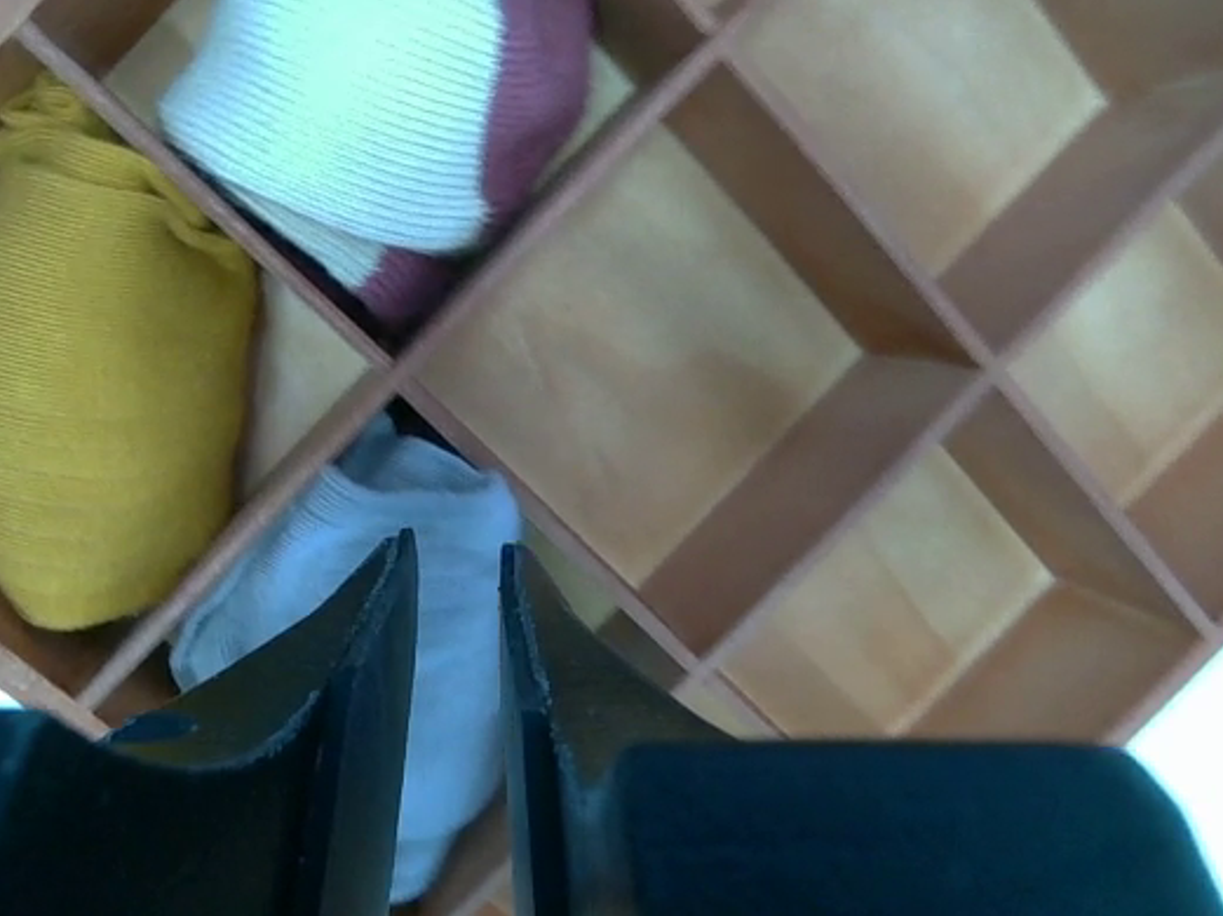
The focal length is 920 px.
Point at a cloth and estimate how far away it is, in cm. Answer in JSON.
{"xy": [99, 306], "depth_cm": 15.5}
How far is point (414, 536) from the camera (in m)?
0.15
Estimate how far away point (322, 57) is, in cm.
14.4
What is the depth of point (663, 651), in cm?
19.0
